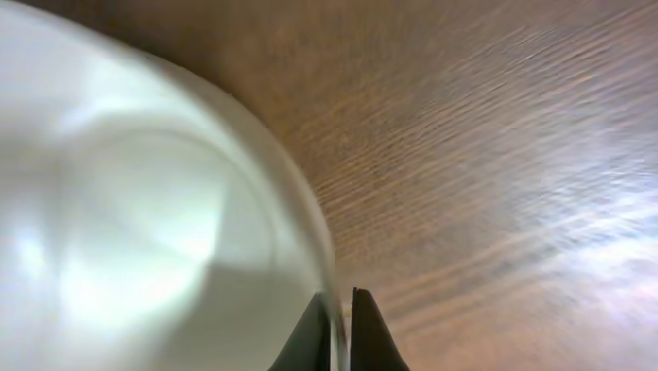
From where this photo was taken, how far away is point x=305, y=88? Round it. 13 centimetres
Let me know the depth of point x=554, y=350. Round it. 15 centimetres
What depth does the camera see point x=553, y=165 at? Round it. 13 centimetres
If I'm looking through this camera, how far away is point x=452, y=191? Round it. 14 centimetres
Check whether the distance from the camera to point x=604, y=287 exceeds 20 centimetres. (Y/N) N
